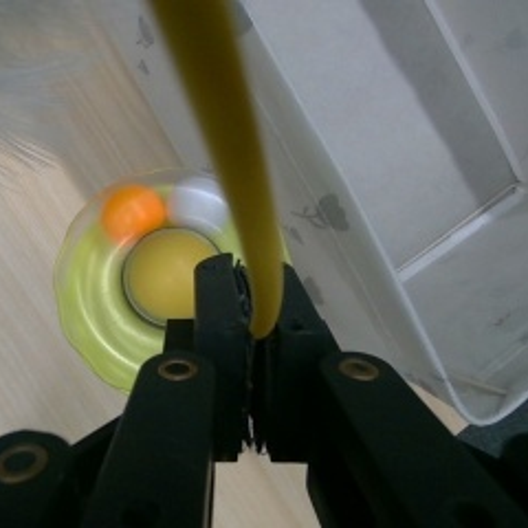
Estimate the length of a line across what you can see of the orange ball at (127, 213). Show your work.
Real size: about 2.2 cm
Opposite edges: (102, 226), (159, 197)
Size in the image = sqrt((159 - 102)^2 + (226 - 197)^2) = 64 px
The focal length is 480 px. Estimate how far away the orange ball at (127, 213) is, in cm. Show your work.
Depth = focal length * real size / size in the image = 480 * 2.2 / 64 = 16.5 cm
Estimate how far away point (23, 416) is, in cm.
36.4
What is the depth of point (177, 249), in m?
0.164
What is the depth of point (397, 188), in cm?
42.1
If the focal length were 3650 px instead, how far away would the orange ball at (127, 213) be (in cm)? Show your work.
Depth = focal length * real size / size in the image = 3650 * 2.2 / 64 = 125.5 cm
